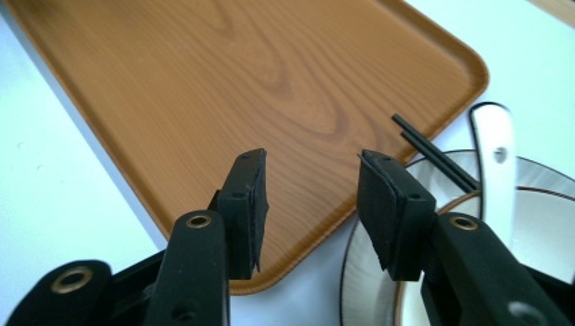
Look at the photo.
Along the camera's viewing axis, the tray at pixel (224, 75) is 21.8 cm out.
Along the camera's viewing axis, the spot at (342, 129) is 20.4 cm out.
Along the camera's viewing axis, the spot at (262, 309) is 15.3 cm out.
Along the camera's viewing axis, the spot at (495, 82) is 24.1 cm out.
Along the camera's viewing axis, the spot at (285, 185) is 18.3 cm out.
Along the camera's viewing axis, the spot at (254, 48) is 23.2 cm out.
